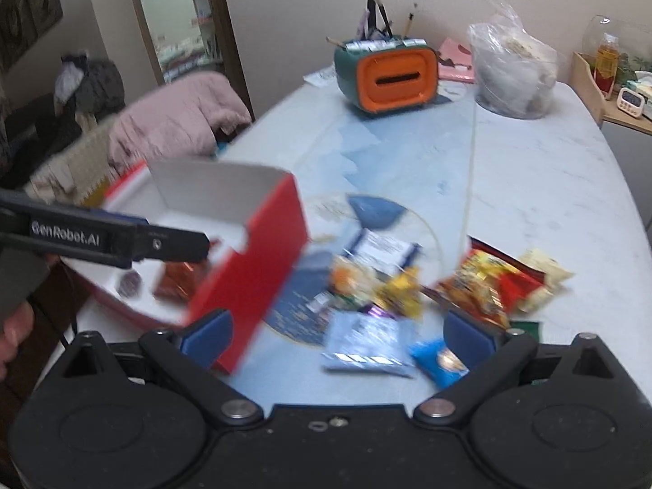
Operator: What is the length of the blue packet @ <363, 342> at its widest or tallest, whichever is longer? A rough figure will do.
Robot: around 3 inches
Operator: What depth does the camera see the red Oreo packet @ <488, 285> at? A rough figure will do.
Robot: around 12 inches
Operator: What's the length of the vector from the blue packet @ <363, 342> to the red Oreo packet @ <488, 285>? A rough figure will do.
Robot: around 5 inches
Operator: Distance of the blue packet @ <363, 342> from the lens? A rough figure will do.
Robot: around 12 inches
